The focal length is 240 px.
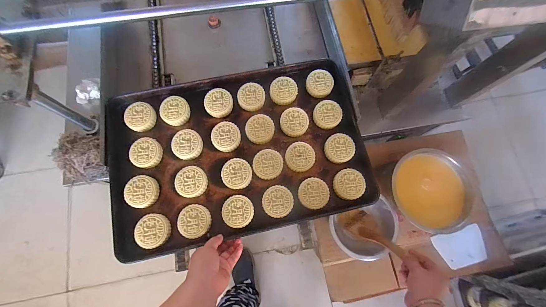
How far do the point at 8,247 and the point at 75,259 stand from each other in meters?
0.41

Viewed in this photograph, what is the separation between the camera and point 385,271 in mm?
672

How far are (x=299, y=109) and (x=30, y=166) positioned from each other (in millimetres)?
1495

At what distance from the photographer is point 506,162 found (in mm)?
1343

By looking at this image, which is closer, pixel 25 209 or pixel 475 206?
pixel 475 206

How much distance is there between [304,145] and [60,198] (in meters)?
1.40

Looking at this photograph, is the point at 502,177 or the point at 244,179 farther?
the point at 502,177

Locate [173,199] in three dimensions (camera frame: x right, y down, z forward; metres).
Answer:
(-0.232, 0.107, 0.554)

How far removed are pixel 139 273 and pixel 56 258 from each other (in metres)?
0.39

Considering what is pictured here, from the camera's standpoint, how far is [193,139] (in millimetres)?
573

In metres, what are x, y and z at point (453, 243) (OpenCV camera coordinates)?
(0.550, 0.275, 0.726)

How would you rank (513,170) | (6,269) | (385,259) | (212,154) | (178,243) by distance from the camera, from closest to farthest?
1. (178,243)
2. (212,154)
3. (385,259)
4. (6,269)
5. (513,170)

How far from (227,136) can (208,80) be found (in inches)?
6.78

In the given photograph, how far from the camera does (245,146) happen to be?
1.999 feet

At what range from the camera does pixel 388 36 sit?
0.65m

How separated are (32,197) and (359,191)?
1.63 meters

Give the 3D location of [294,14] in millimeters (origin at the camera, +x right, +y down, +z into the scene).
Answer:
(68, -437, 748)

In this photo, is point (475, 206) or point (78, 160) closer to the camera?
point (78, 160)

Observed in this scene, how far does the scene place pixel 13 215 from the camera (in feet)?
4.03

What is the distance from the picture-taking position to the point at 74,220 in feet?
3.73

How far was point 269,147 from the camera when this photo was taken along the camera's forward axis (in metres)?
0.60

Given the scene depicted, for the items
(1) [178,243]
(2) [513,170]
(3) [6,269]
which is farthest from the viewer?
(2) [513,170]

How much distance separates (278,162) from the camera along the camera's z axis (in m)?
0.57
